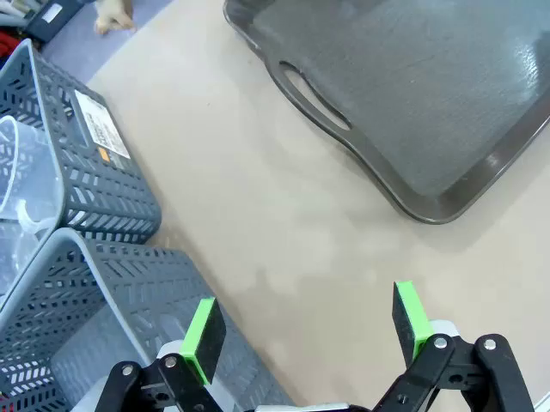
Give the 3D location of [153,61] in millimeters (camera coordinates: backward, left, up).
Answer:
(-303, 139, 168)

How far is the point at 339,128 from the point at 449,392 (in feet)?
0.788

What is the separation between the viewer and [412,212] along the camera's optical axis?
0.661 ft

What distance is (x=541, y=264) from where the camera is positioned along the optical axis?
0.196 meters

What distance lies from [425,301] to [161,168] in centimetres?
26.3

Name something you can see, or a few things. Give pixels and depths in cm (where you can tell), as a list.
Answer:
- clear plastic vessel [19, 192]
- grey basket [103, 184]: 20.7 cm

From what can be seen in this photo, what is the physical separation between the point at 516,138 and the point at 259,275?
0.244 meters

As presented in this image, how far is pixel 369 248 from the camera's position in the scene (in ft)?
0.772

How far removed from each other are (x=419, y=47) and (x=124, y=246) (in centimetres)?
29.1

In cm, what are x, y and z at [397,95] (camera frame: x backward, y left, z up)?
(-23.7, -10.1, 9.7)

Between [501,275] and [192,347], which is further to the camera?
[501,275]

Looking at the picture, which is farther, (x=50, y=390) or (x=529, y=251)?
(x=50, y=390)

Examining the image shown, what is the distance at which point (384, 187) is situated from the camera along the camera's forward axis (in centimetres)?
21.2

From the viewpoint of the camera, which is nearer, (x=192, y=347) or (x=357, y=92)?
(x=192, y=347)

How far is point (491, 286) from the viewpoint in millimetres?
208

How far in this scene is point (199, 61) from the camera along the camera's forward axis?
0.288m

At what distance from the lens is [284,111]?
26.2 centimetres

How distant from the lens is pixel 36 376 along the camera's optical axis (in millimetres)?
269
